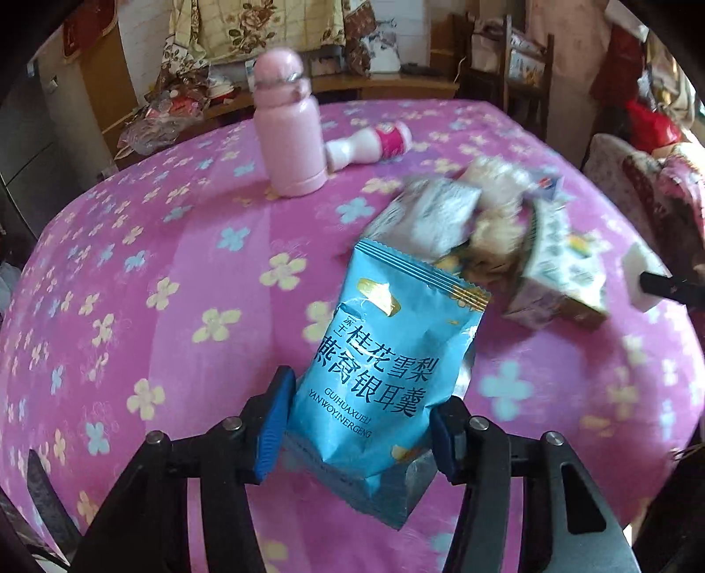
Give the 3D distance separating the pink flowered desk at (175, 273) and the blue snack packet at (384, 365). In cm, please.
Estimated: 24.3 cm.

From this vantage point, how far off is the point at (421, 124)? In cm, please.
I'd say 42.2 cm.

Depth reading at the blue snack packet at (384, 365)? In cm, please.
That's 9.2 cm.

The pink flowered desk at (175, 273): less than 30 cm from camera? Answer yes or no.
Yes

